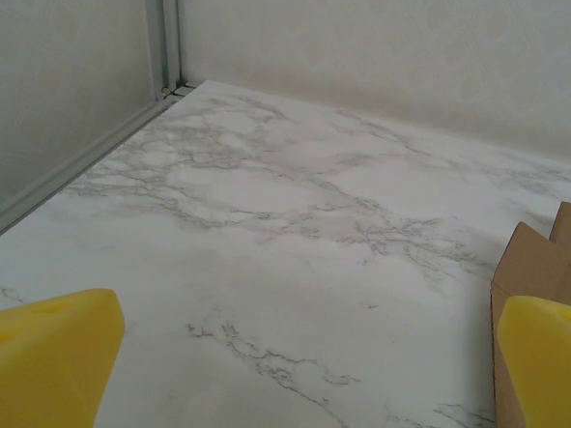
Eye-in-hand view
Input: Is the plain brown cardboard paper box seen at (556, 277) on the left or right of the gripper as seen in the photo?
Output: right
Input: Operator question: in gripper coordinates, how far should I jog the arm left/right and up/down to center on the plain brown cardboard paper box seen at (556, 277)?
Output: right by 16.5 centimetres, down by 10.1 centimetres
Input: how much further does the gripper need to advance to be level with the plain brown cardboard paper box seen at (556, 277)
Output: 12.7 centimetres
